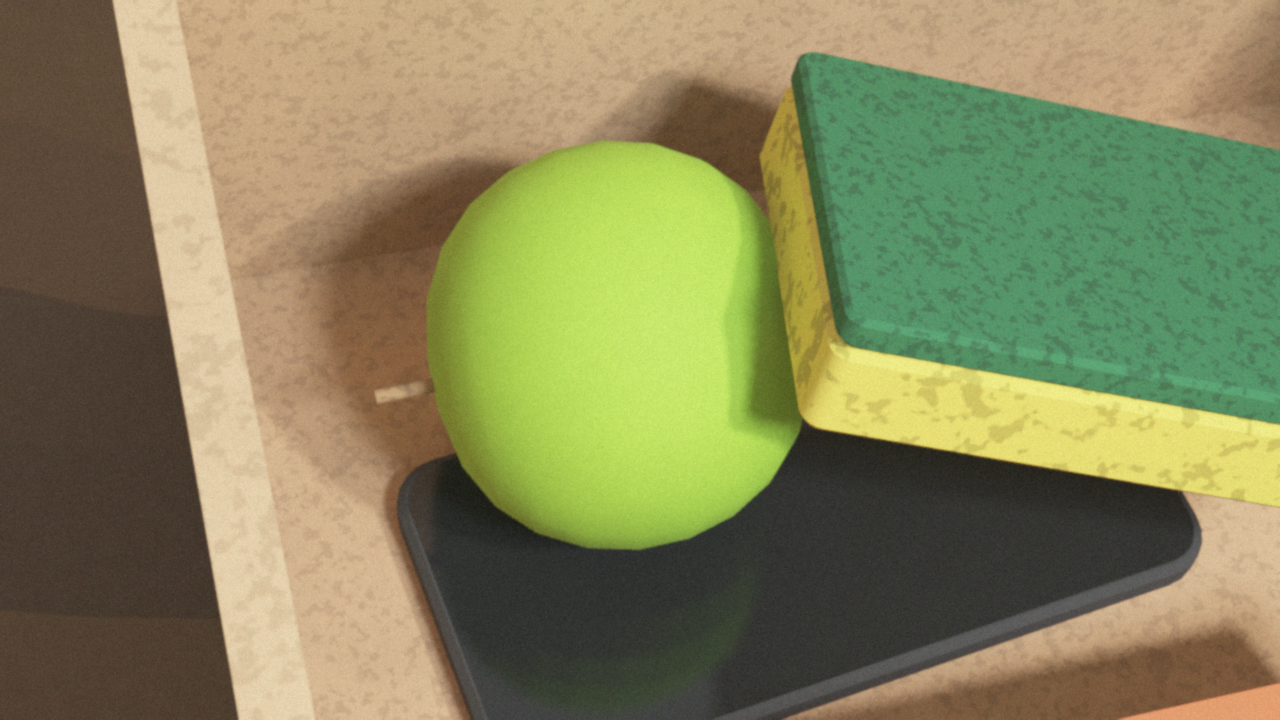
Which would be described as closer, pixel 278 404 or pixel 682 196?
pixel 682 196

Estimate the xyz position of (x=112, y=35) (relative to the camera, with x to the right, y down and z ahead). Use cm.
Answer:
(-11.3, -7.0, 48.1)

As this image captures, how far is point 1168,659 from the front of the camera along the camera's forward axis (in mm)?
416

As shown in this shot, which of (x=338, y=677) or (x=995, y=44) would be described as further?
(x=995, y=44)

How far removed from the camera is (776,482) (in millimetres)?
421

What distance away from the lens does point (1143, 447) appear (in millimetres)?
353

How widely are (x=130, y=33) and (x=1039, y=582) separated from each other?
215 millimetres

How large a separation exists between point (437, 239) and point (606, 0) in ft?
0.239

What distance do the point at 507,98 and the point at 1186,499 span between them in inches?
5.88

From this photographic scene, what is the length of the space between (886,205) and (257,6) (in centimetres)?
11.3

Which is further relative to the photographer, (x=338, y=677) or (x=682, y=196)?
(x=338, y=677)

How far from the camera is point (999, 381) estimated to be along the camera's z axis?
13.51 inches

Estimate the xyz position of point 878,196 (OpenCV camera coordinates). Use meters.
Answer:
(0.038, -0.026, 0.358)

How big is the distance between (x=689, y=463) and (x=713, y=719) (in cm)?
5.6

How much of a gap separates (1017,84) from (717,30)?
0.244 feet

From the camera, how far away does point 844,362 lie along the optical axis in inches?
13.31

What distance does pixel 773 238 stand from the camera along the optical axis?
1.244 ft

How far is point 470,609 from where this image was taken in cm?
40.3

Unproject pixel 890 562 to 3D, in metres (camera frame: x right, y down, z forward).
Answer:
(0.046, 0.037, 0.414)

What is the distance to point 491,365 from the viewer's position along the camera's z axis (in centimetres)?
36.4

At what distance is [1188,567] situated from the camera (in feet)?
1.376

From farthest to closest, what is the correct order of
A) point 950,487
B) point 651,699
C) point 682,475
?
point 950,487
point 651,699
point 682,475

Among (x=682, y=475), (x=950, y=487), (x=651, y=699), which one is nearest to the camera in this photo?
(x=682, y=475)
